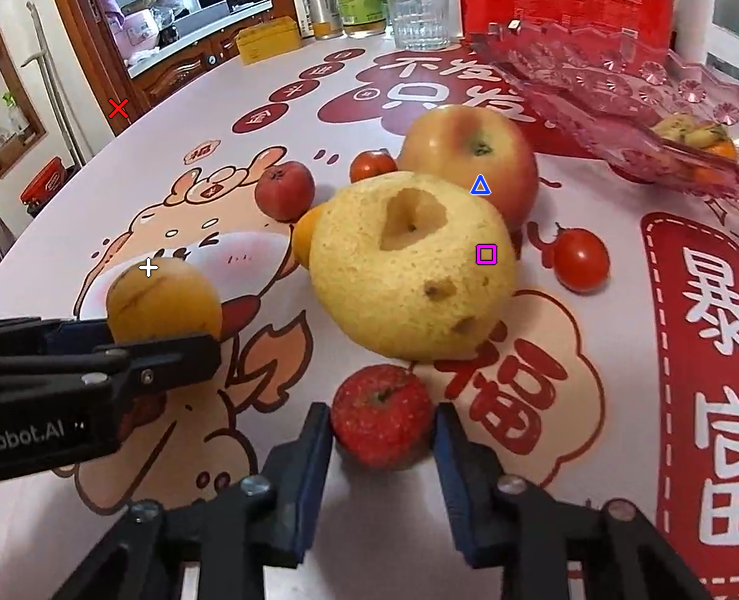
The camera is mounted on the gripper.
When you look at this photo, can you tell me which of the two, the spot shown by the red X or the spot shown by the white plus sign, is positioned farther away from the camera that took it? The spot shown by the red X
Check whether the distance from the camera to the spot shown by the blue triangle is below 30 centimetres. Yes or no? Yes
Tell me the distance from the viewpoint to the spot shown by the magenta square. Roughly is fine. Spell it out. Eleven centimetres
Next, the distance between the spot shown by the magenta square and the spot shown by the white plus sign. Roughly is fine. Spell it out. Twelve centimetres
